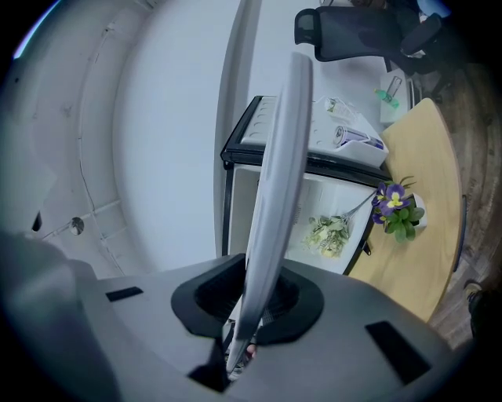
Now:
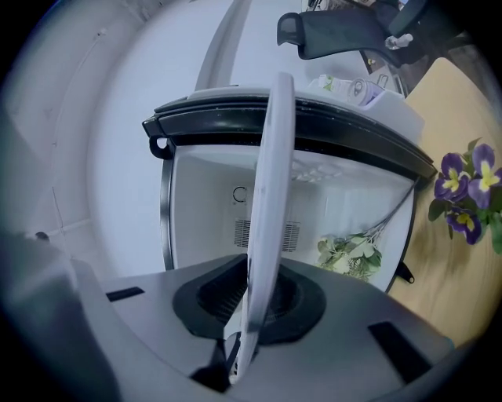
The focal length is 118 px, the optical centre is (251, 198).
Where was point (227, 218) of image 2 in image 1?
[253, 199]
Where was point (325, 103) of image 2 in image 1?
[310, 154]
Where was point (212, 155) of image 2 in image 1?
[254, 170]
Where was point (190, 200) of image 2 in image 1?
[239, 190]
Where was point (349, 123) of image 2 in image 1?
[318, 165]
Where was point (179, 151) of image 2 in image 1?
[236, 166]
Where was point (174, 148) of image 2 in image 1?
[233, 164]
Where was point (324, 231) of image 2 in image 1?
[318, 212]
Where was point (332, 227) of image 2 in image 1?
[324, 210]
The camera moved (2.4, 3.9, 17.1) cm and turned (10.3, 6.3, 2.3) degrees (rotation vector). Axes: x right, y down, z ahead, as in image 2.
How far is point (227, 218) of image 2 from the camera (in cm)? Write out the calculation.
Match in image 1: (253, 199)
Lens distortion: small
With the camera's turn undone = (253, 199) rotated by (-10.3, -6.3, -2.3) degrees = (240, 221)
Shift in x = 240 − 227 = 13 px
Pixels from centre = 240 − 251 = -11 px
Depth = (focal length × move right − pixels from centre × move ahead) ÷ shift = (118 × 2.4 − (-11) × 17.1) ÷ 13 = (283.2 − (-188.1)) ÷ 13 = 471.3 ÷ 13 = 36.3 cm
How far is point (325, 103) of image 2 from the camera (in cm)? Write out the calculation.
Match in image 1: (310, 154)
Lens distortion: too large to triangulate
Depth ≈ 8.6 cm
